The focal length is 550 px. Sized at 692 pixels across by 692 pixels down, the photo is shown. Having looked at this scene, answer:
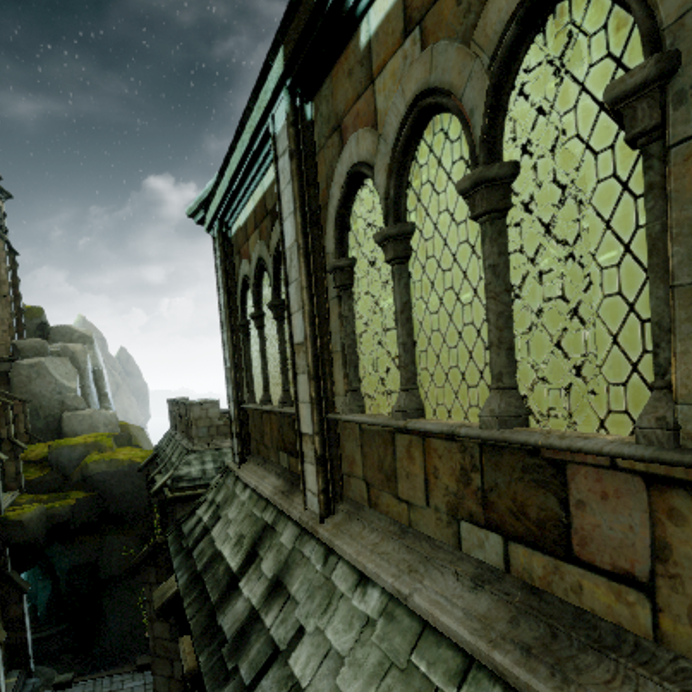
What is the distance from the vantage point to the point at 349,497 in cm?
468

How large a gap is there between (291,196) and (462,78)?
97.1 inches

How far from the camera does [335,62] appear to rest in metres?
4.45

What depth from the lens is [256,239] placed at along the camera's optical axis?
709 cm

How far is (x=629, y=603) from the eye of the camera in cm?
212

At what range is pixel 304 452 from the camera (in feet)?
17.3

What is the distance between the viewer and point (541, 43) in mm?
2647

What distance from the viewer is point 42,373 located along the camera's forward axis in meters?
38.9

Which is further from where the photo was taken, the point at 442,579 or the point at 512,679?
the point at 442,579

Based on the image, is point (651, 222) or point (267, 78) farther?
point (267, 78)

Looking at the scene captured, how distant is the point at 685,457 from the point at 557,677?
1103mm

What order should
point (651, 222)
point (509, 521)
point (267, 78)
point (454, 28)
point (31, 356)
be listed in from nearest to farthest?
point (651, 222) < point (509, 521) < point (454, 28) < point (267, 78) < point (31, 356)

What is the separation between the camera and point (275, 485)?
651cm

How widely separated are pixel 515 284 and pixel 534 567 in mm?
1371

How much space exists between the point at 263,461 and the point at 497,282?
5431mm

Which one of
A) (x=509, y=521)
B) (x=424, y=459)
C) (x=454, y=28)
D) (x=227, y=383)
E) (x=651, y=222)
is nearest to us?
(x=651, y=222)

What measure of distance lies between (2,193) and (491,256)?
52.4 metres

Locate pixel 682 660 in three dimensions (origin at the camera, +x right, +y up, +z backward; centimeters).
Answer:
(116, -110, -192)

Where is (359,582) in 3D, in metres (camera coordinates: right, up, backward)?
(0.09, -1.68, -3.75)

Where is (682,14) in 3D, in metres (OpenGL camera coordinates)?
(1.02, 1.00, -1.93)

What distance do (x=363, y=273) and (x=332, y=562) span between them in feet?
7.70

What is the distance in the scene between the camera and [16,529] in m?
25.4

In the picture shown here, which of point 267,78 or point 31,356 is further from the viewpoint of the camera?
point 31,356
